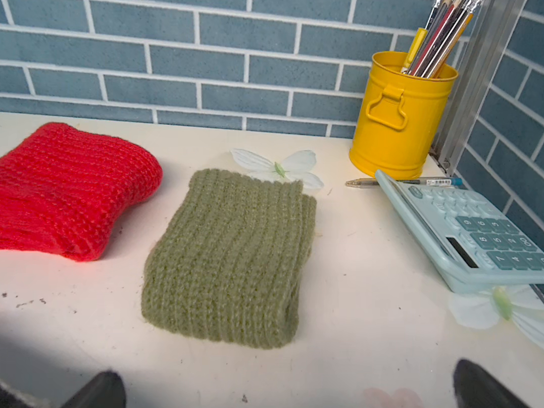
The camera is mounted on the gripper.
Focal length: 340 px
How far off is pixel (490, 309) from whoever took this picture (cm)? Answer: roughly 27.9 cm
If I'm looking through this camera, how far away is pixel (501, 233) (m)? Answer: roughly 0.323 m
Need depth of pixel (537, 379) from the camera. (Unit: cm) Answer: roughly 23.7 cm
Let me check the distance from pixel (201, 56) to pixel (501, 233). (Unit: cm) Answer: roughly 38.8 cm
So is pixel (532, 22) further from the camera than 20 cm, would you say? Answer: yes
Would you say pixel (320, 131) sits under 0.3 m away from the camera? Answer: no
